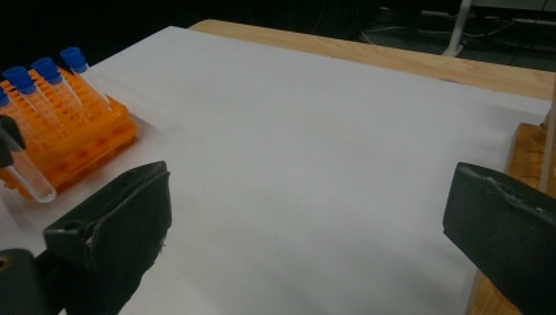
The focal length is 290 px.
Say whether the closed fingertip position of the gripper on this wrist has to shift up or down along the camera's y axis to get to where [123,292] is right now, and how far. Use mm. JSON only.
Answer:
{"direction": "down", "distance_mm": 24}

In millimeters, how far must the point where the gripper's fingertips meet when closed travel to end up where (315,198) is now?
139

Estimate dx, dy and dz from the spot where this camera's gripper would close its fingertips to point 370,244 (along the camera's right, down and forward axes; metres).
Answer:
(0.060, 0.058, 0.097)

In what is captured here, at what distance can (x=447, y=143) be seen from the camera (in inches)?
10.53

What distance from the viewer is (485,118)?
0.283 metres

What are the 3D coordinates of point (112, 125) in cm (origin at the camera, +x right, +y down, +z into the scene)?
(-17.7, -3.4, 30.3)

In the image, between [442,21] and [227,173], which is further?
[442,21]

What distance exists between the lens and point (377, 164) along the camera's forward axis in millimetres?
263

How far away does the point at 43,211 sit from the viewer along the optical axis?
0.282m

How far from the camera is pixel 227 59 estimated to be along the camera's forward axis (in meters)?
0.461

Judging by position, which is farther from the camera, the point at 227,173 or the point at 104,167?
the point at 104,167

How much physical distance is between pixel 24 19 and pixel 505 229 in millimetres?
1039

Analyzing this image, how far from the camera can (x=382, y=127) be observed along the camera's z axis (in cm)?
29.6

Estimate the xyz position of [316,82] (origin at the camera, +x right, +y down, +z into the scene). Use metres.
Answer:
(0.051, -0.099, 0.376)

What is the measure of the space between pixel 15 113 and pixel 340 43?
1.446 ft

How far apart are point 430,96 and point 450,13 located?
1982 mm

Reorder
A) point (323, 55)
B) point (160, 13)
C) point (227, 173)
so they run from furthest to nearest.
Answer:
point (160, 13) > point (323, 55) > point (227, 173)

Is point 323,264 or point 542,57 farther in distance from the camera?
point 542,57

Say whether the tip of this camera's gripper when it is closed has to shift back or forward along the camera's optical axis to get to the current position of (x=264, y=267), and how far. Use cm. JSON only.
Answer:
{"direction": "forward", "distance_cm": 9.8}

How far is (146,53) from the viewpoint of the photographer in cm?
53.0

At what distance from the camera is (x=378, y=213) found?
0.227 meters

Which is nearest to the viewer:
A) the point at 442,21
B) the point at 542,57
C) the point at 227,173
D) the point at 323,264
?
the point at 323,264

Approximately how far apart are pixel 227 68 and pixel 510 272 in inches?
16.82

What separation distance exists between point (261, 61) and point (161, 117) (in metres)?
0.174

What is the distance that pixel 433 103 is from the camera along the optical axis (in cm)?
31.2

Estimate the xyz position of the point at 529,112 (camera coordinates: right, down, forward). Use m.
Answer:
(0.250, -0.045, 0.281)

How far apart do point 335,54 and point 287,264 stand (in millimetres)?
362
